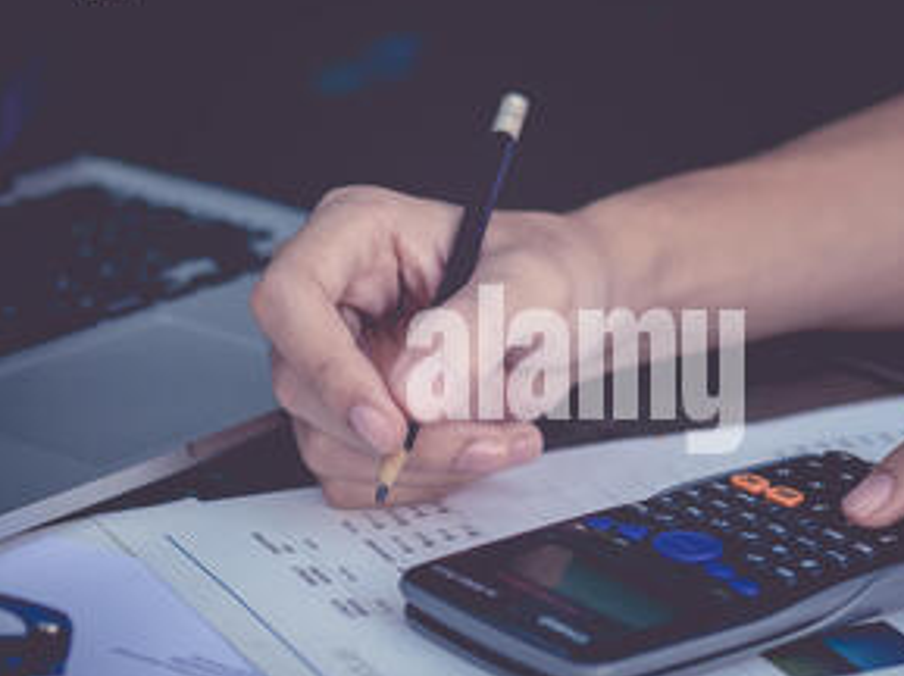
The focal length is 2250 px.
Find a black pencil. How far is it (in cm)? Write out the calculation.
Pixel: (464, 251)
Endpoints: (380, 502), (520, 95)
Span in pixels = √((520 − 380)² + (502 − 95)²) = 430 px
True span ≈ 13.5 cm
Depth = focal length × true span ÷ span in pixels = 2250 × 13.5 ÷ 430 = 70.6 cm
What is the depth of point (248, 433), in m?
0.734
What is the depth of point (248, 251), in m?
0.861
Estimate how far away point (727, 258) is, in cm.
79.7
